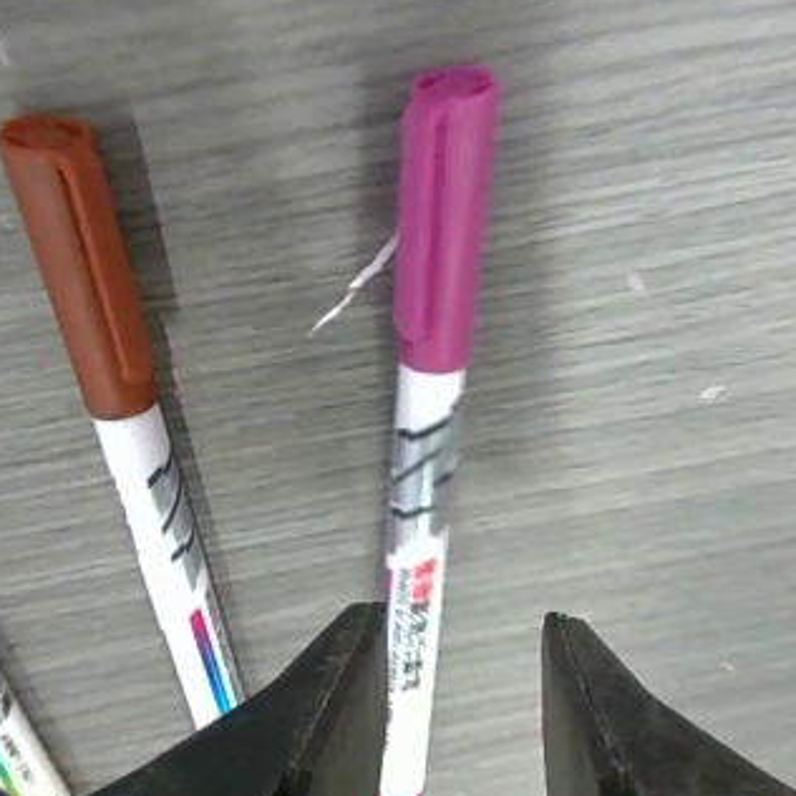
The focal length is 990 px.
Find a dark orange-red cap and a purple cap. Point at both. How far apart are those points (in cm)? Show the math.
Dark orange-red cap: pixel (51, 154), depth: about 12.5 cm
Purple cap: pixel (449, 124), depth: about 12.5 cm
Gap across the image: about 5.1 cm
Depth gap = 12.5 - 12.5 = 0.0 cm
Straight-line distance = sqrt(gap across the image^2 + depth gap^2) = sqrt(5.1^2 + 0.0^2) = 5.1 cm
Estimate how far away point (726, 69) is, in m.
0.138
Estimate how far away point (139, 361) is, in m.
0.142
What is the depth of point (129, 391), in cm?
14.5
